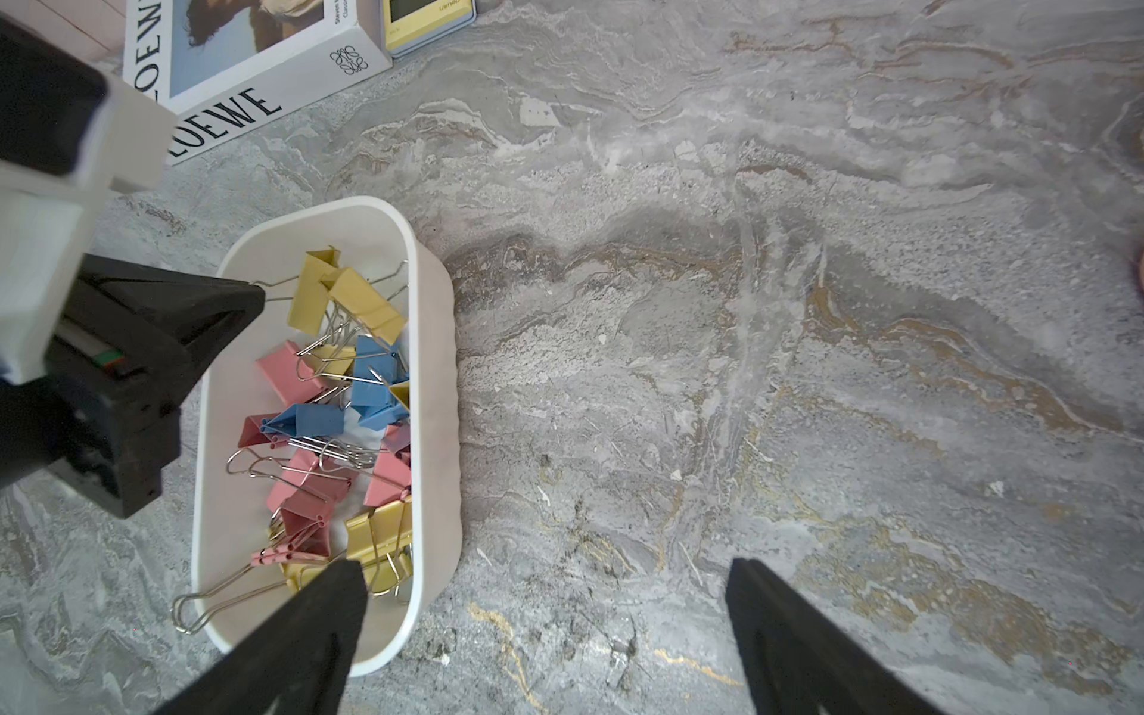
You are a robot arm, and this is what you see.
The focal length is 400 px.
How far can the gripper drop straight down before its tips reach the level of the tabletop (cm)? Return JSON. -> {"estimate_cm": 15.4}
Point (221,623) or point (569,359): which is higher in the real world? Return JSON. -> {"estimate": "point (221,623)"}
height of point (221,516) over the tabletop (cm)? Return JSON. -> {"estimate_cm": 5.3}
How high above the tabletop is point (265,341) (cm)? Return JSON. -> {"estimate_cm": 3.0}
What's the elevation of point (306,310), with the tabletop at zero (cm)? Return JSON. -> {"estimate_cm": 4.1}
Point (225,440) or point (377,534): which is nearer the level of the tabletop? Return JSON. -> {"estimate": "point (377,534)"}
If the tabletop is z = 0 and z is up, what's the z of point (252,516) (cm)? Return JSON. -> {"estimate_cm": 3.3}
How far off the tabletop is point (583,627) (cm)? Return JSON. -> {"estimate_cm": 0.0}
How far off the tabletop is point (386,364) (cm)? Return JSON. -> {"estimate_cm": 2.0}
